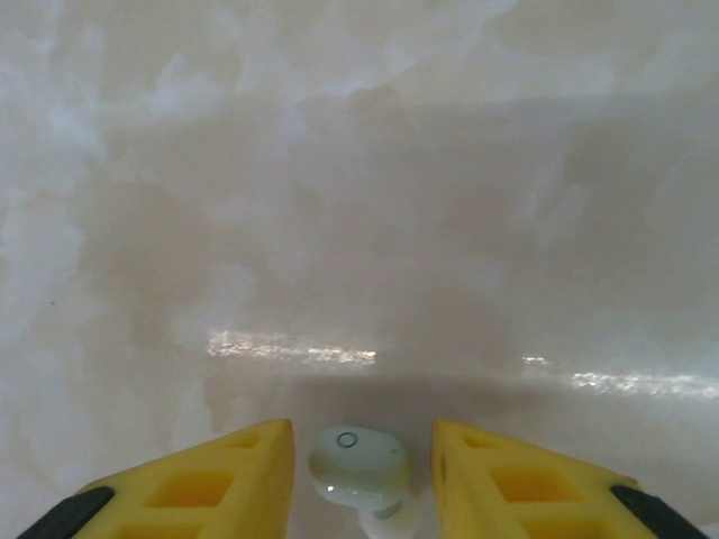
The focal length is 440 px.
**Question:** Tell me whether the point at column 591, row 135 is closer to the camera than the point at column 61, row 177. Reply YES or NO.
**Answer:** YES

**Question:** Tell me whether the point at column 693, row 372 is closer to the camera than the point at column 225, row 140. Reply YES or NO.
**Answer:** YES

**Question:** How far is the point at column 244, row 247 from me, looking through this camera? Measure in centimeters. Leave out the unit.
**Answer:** 10.9

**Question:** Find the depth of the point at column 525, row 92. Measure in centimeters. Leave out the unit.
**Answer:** 9.7

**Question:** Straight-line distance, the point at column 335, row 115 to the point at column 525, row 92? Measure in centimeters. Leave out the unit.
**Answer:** 4.3

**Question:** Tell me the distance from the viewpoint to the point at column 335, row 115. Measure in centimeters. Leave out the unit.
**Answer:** 10.6

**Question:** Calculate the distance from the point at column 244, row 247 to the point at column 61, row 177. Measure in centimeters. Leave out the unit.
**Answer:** 5.9

